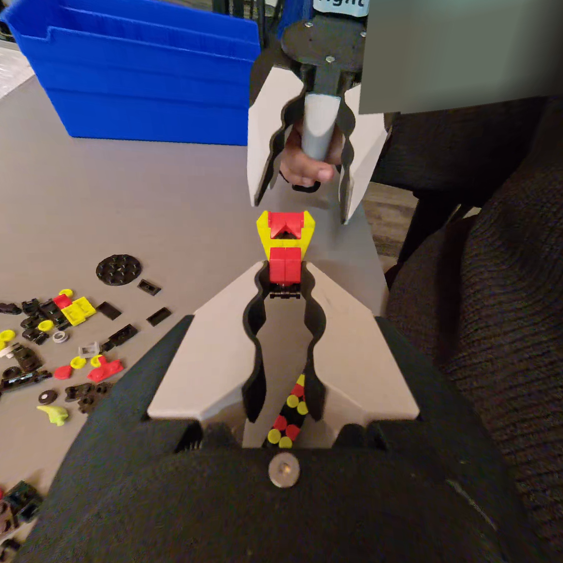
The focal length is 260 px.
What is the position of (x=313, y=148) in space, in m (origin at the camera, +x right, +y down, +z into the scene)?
(0.027, -0.110, 0.222)

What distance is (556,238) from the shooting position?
0.472ft

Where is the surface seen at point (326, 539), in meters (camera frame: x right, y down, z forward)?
(0.007, 0.041, 0.040)

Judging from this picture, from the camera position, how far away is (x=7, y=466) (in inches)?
5.43

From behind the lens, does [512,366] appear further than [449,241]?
No

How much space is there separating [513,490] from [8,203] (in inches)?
14.66

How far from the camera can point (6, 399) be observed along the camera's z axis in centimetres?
15.6

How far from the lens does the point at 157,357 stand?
3.10 inches

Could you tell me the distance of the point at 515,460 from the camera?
5.03 inches

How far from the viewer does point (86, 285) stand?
0.21 m

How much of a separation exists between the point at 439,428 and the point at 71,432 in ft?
0.62

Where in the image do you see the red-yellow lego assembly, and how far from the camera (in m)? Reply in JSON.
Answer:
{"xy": [285, 249], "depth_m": 0.135}

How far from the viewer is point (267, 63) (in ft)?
0.59

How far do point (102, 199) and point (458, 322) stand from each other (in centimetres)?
33.7

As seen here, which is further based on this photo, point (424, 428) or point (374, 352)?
point (374, 352)

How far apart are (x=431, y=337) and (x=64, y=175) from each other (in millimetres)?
383

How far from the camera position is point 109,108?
12.38 inches

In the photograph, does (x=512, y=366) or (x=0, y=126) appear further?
(x=0, y=126)
